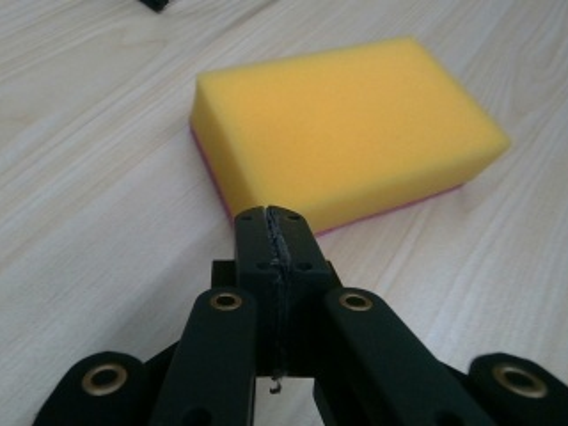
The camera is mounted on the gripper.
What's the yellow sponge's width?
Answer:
It measures about 74 mm.
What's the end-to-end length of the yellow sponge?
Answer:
Around 117 mm, longest side.
